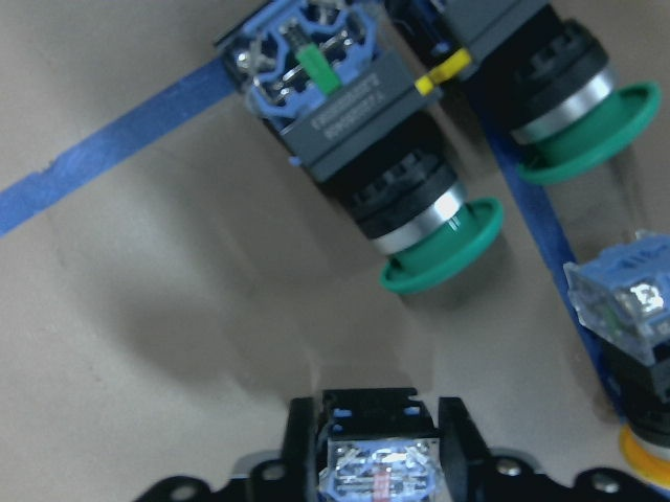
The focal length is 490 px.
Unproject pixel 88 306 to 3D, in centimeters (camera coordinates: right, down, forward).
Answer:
(-7.6, 1.6, 14.8)

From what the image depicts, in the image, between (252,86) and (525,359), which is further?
(525,359)

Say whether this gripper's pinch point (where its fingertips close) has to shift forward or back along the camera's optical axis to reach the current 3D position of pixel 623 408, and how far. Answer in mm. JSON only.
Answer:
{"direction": "forward", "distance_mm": 19}

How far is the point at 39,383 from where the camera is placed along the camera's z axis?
0.15 metres

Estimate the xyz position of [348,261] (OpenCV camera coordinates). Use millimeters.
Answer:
(3, 3, 154)

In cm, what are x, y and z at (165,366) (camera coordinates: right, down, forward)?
(-5.5, 3.6, 15.6)

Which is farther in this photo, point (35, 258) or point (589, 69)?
point (35, 258)

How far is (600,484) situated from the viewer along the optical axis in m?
0.10

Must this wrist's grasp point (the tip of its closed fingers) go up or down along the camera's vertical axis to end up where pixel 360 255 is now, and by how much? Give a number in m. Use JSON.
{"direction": "up", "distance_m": 0.057}

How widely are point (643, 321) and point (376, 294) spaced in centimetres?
7.5

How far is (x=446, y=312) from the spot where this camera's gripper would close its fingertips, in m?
0.04

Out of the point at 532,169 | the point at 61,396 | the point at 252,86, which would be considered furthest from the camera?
the point at 61,396

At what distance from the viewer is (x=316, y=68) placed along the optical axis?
111 millimetres

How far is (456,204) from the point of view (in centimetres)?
12.1

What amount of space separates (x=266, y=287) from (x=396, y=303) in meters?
0.04

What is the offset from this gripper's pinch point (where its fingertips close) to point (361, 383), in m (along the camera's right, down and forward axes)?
(-0.004, -0.013, 0.005)

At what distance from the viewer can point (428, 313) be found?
0.531 feet

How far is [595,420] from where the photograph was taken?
0.18 metres

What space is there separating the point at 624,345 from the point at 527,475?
59mm

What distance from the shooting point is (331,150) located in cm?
11.4

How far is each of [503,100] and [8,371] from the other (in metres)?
0.17

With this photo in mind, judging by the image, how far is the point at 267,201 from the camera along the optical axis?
146 mm

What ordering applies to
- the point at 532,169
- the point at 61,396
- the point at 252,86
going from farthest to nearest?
1. the point at 61,396
2. the point at 532,169
3. the point at 252,86

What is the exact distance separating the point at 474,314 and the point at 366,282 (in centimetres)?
3.9

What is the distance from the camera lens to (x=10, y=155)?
0.14 meters

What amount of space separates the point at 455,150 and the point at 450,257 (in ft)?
0.14

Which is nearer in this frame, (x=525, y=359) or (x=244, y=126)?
(x=244, y=126)
